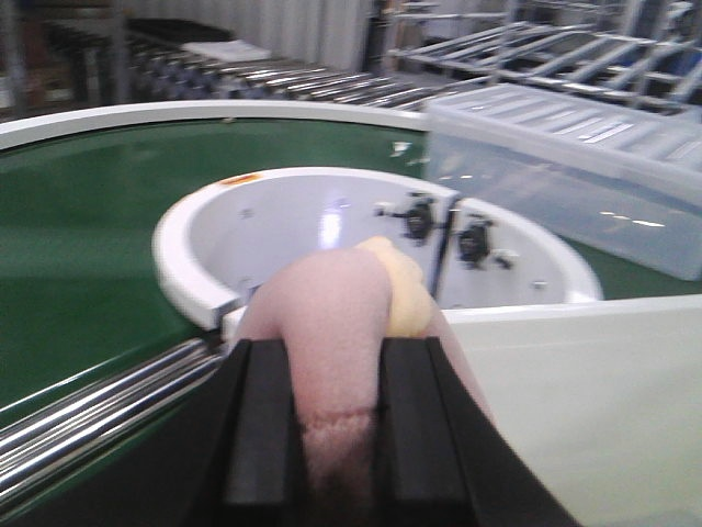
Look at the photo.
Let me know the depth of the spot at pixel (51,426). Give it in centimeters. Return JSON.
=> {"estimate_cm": 51.8}
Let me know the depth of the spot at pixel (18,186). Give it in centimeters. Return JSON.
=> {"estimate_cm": 101.2}
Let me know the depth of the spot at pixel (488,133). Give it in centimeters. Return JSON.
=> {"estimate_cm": 104.2}
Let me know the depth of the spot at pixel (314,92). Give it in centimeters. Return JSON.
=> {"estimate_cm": 218.6}
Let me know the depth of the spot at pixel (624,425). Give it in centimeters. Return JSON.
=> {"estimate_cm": 38.9}
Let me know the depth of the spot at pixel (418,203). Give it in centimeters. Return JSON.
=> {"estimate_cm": 107.0}
